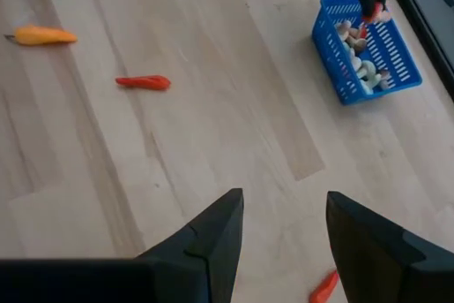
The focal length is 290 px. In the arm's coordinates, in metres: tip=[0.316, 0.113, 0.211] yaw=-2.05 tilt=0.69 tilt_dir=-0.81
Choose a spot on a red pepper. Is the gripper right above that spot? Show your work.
Red pepper: at (154, 82)
Spot straight below the gripper: (218, 223)
Gap right in the image ≈ -0.081 m
Gap up in the image ≈ 0.155 m
Image right, in the arm's axes = (cos(yaw), sin(yaw)) = (cos(-2.05), sin(-2.05)) = (-0.461, -0.887)
Image up, in the arm's axes = (-sin(yaw), cos(yaw)) = (0.887, -0.461)
Move = gap right · image right + gap up · image up = -0.081 · (-0.461, -0.887) + 0.155 · (0.887, -0.461) = (0.175, 0.000) m
Goal = tip + move = (0.316, 0.113) + (0.175, 0.000) = (0.491, 0.113) m
Length of the move = √(0.175² + 0.000²) = 0.175 m
Lined up (within 0.02 m)? 0.175 ≥ 0.02, so no
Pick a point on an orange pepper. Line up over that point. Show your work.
Orange pepper: at (31, 34)
Spot straight below the gripper: (218, 223)
Gap right in the image ≈ -0.206 m
Gap up in the image ≈ 0.186 m
Image right, in the arm's axes = (cos(yaw), sin(yaw)) = (cos(-2.05), sin(-2.05)) = (-0.461, -0.887)
Image up, in the arm's axes = (-sin(yaw), cos(yaw)) = (0.887, -0.461)
Move = gap right · image right + gap up · image up = -0.206 · (-0.461, -0.887) + 0.186 · (0.887, -0.461) = (0.260, 0.097) m
Goal = tip + move = (0.316, 0.113) + (0.260, 0.097) = (0.576, 0.210) m
Length of the move = √(0.260² + 0.097²) = 0.278 m
Lined up to begin with (within 0.02 m)? 0.278 ≥ 0.02, so no
